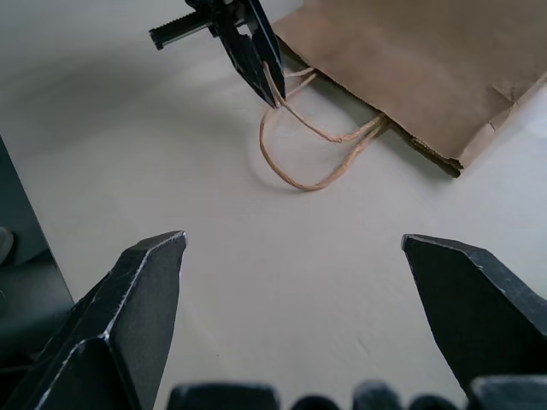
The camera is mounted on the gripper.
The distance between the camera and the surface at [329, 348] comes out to 6.5 inches.
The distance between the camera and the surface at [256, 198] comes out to 8.3 inches.
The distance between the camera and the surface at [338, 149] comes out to 9.0 inches.
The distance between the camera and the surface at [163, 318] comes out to 3.2 inches.
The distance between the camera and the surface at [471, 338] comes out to 2.8 inches.
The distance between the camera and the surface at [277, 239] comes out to 7.7 inches.
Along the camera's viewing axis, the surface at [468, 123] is 8.8 inches out.
